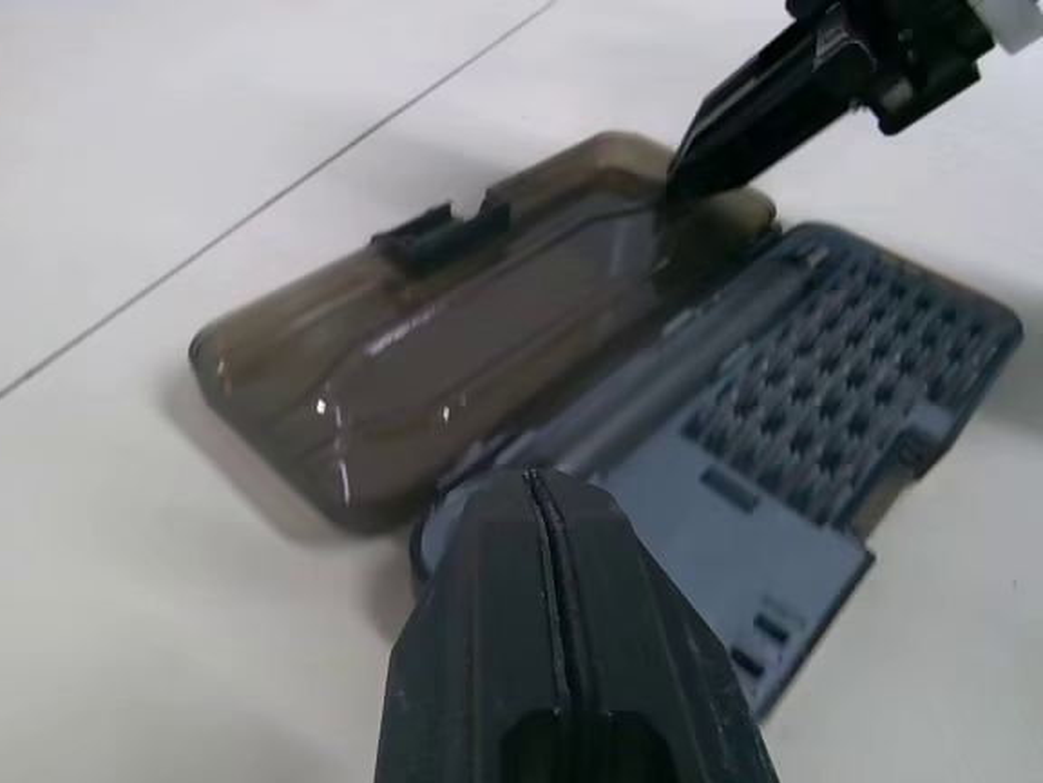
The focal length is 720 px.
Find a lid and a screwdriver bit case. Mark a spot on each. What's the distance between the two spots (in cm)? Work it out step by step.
Lid: pixel (377, 376), depth ≈ 19.9 cm
Screwdriver bit case: pixel (750, 379), depth ≈ 19.1 cm
Difference across the image ≈ 10.0 cm
Depth difference = 19.9 - 19.1 = 0.8 cm
Total distance = sqrt(difference across the image^2 + depth difference^2) = sqrt(10.0^2 + 0.8^2) = 10.0 cm
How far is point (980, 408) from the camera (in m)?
0.210
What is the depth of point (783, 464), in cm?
17.4
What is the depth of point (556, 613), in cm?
6.4
